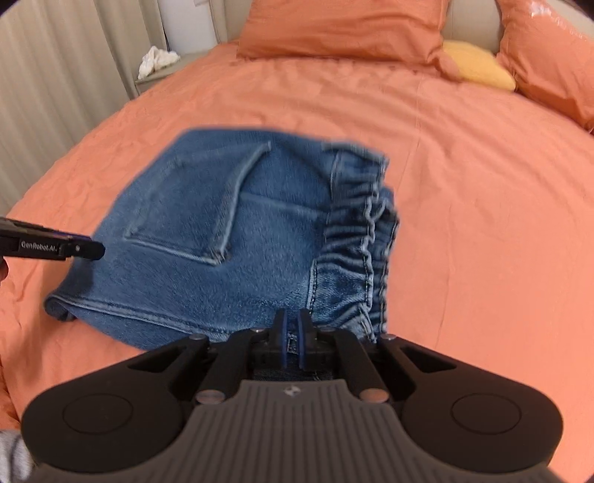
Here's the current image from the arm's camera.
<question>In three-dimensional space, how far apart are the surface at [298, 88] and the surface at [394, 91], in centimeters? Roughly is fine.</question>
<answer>16 centimeters</answer>
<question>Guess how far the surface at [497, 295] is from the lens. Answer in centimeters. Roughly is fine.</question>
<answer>15 centimeters</answer>
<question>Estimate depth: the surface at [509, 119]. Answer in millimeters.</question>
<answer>302 millimeters</answer>
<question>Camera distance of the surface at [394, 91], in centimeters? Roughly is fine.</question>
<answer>37 centimeters</answer>
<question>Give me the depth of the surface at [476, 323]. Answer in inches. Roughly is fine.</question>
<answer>5 inches</answer>
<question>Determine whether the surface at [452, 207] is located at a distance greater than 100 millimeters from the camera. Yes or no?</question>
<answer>Yes</answer>
